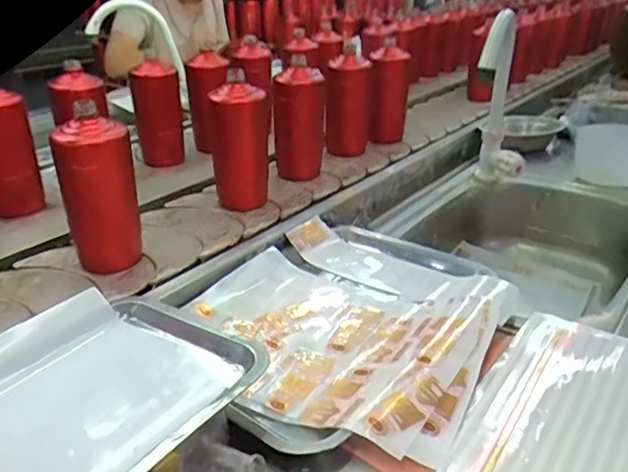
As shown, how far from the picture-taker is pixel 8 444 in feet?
1.30

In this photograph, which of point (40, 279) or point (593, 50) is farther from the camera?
point (593, 50)

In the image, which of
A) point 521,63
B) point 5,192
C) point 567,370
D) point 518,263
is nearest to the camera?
point 567,370

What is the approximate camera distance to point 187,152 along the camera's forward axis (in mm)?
1062

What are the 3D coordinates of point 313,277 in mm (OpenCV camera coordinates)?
(-1, 51, 688)

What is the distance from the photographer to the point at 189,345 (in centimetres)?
49.1

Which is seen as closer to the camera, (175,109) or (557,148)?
(175,109)

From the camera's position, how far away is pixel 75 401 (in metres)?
0.44

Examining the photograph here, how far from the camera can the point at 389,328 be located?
0.59 m

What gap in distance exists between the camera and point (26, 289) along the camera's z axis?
634 mm

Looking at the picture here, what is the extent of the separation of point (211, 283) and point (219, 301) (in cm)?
2.3

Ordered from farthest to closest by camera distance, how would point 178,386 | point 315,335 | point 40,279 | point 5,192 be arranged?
1. point 5,192
2. point 40,279
3. point 315,335
4. point 178,386

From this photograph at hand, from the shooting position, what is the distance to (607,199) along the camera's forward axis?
93.2 cm

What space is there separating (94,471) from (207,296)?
267mm

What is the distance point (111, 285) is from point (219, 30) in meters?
1.27

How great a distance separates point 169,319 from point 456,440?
27.2 cm

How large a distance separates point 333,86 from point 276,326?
20.81 inches

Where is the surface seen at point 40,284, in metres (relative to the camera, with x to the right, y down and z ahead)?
(-0.314, 0.056, 0.643)

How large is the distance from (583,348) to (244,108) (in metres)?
0.50

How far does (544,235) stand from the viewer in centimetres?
103.8

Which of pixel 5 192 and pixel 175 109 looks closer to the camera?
pixel 5 192

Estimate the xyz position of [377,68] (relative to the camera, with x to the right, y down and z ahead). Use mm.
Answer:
(116, -305, 1019)

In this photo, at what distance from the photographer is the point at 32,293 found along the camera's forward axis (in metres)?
0.63
